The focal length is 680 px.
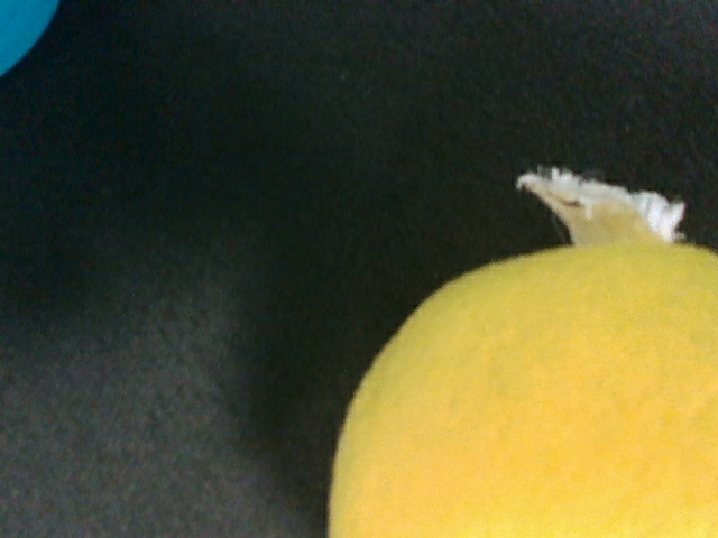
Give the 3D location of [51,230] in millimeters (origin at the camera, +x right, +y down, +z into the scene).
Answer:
(-56, -7, 124)

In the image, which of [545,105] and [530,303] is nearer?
[530,303]

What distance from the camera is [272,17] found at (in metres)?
0.12

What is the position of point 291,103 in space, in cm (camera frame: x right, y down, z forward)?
(-1.2, -3.0, 12.2)

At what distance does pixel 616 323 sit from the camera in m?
0.07

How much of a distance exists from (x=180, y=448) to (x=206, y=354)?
0.69 inches

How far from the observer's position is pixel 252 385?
12.2cm

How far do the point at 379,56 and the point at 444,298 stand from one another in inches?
2.10

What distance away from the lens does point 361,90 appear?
12.2 cm

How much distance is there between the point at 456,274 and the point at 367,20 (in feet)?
0.16

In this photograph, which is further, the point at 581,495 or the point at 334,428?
the point at 334,428

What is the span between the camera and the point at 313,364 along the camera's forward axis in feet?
0.40

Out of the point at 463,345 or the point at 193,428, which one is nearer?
the point at 463,345

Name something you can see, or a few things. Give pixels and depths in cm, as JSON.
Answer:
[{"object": "ball", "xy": [528, 393], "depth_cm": 6.7}]

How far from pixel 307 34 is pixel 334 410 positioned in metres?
0.07

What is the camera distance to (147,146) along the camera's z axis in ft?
0.40

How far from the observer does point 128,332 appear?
123 millimetres

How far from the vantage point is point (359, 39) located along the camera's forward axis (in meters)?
0.12
